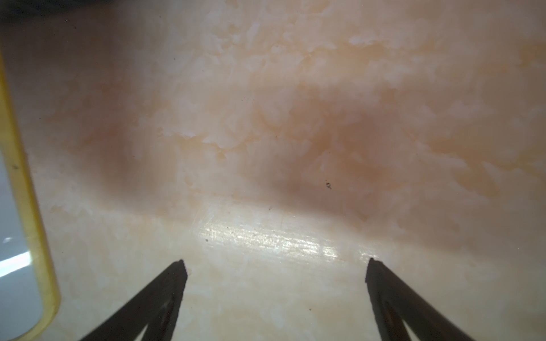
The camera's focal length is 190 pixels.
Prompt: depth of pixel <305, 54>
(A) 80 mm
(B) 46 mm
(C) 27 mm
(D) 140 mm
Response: (D)

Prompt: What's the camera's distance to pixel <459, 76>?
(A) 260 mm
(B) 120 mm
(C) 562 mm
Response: (B)

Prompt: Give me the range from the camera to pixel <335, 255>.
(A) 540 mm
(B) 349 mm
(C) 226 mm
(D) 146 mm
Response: (D)

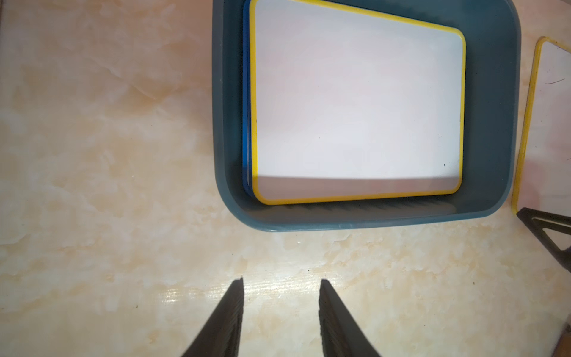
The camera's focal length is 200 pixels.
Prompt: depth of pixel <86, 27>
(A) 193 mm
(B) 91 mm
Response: (A)

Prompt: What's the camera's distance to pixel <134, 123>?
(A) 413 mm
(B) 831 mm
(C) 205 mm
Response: (C)

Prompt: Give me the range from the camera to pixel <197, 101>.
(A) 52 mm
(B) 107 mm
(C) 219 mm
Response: (C)

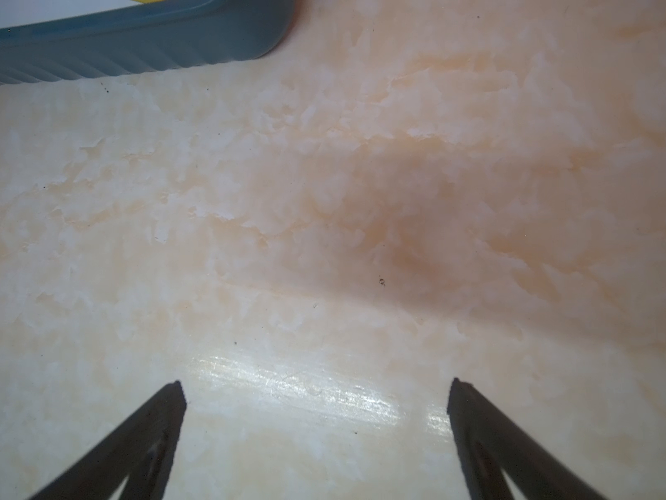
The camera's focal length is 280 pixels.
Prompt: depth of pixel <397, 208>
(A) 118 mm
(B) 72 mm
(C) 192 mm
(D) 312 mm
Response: (C)

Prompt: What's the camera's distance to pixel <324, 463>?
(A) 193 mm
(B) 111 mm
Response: (A)

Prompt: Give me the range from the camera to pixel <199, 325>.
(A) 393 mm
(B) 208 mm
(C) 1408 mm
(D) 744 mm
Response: (B)

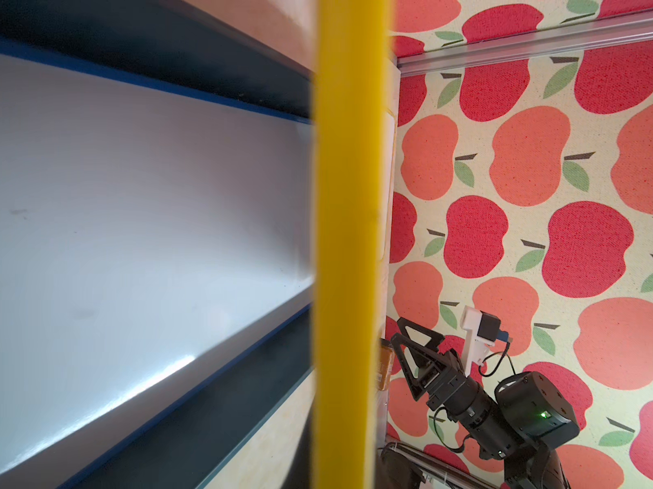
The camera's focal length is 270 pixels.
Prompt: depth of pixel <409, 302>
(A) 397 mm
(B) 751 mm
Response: (B)

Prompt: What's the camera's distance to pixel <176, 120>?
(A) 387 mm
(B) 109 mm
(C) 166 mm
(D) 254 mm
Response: (C)

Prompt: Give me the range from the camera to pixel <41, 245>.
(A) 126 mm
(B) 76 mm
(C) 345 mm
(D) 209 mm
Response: (A)

